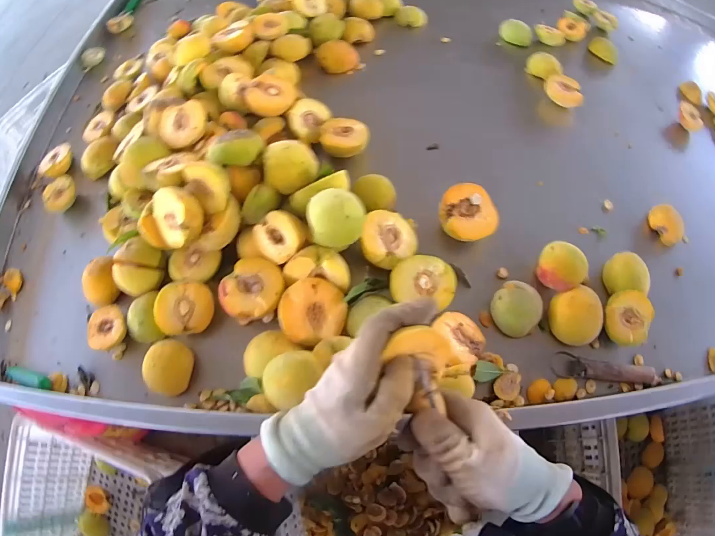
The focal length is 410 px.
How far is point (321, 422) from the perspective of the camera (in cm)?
26.0

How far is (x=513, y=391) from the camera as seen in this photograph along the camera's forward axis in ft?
1.277

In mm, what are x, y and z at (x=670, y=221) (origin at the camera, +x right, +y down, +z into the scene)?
(445, -74, 447)

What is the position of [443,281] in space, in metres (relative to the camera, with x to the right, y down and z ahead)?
(0.089, 0.014, 0.414)

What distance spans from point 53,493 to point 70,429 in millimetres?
317

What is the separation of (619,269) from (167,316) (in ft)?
1.754

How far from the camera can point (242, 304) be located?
40.9cm

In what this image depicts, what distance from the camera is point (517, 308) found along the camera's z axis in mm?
403

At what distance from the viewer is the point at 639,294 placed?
0.402m

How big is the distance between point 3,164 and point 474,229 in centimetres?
124.8

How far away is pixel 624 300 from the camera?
1.321 ft

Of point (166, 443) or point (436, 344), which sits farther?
point (166, 443)

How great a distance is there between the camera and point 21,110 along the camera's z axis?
0.922m

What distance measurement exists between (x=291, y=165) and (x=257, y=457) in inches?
11.47

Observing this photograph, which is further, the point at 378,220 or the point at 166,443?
the point at 166,443

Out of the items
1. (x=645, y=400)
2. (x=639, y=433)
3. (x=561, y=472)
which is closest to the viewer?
(x=561, y=472)

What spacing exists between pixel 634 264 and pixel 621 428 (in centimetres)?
51.9

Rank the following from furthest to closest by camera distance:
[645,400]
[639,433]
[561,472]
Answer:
[639,433]
[645,400]
[561,472]

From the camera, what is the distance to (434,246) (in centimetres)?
48.5

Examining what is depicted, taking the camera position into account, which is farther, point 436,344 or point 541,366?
point 541,366

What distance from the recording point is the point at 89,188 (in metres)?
0.548

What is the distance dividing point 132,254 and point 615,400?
569 mm

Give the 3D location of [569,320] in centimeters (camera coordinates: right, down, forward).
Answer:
(22.8, 5.2, 39.1)
